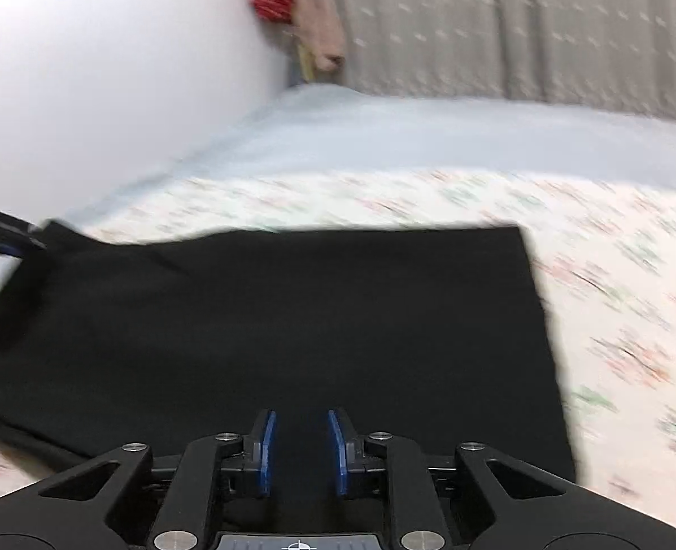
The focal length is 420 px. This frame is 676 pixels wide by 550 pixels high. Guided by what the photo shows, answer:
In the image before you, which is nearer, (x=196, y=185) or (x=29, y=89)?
(x=196, y=185)

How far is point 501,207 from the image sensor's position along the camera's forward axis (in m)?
0.489

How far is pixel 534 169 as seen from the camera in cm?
61.0

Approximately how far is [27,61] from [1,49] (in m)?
0.105

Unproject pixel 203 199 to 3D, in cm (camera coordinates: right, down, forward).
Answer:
(-22.5, -13.0, 68.5)

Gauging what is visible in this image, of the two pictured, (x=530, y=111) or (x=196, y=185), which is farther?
(x=530, y=111)

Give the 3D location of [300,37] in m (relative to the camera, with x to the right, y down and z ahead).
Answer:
(-0.170, -1.246, 1.955)

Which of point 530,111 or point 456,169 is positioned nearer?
point 456,169

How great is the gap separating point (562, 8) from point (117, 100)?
194.2cm

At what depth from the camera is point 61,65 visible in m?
1.023

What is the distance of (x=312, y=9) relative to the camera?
1.843 meters

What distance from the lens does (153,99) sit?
1402 millimetres

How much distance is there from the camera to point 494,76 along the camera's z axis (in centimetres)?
179.4

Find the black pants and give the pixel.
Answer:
[255,321]

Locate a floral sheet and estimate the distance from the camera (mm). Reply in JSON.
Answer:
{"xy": [649, 287], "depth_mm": 306}

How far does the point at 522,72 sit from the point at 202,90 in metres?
1.455

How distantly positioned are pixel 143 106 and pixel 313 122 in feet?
2.473

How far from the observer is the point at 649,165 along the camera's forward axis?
0.601m

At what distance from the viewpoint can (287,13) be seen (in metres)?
1.887
